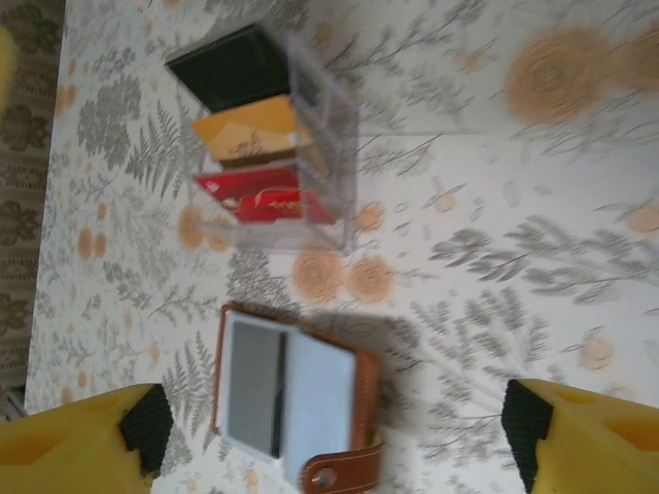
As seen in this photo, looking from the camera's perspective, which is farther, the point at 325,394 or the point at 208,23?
the point at 208,23

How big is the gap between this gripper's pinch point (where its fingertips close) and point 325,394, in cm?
15.0

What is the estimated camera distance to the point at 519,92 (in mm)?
199

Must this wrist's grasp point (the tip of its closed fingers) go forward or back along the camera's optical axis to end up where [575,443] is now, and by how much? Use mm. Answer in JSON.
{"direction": "back", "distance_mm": 25}

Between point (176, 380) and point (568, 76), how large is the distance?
367mm

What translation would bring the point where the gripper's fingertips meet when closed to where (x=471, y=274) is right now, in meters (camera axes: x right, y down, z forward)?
(0.071, -0.021, 0.117)

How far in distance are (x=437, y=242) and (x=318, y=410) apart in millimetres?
121

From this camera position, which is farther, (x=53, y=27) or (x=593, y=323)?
(x=53, y=27)

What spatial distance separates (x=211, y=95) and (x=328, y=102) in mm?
74

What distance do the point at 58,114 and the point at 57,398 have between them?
38.3 cm

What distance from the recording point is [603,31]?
179 millimetres

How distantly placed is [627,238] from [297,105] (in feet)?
0.552

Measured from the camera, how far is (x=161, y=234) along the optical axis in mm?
385

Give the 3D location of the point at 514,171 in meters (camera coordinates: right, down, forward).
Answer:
(0.090, -0.038, 0.199)

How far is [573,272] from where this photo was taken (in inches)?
7.20

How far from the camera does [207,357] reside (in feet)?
1.105

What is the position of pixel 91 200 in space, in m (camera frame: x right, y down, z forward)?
(-0.289, -0.056, 0.477)

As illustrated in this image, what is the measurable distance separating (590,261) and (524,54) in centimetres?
10.7

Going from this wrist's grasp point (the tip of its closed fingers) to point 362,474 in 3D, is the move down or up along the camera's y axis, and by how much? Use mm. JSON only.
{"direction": "down", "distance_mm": 75}

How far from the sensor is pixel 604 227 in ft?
0.577

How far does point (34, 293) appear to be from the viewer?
63.0 cm

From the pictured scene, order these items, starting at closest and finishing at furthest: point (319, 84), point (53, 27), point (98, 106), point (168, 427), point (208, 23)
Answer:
point (168, 427) → point (319, 84) → point (208, 23) → point (98, 106) → point (53, 27)

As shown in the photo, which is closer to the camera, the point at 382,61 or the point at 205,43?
the point at 205,43

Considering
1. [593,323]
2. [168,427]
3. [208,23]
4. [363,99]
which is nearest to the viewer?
[168,427]

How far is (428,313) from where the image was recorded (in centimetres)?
22.3

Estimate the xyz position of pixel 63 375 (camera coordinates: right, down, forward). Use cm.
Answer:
(-34.4, 16.4, 50.8)

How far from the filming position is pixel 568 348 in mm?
183
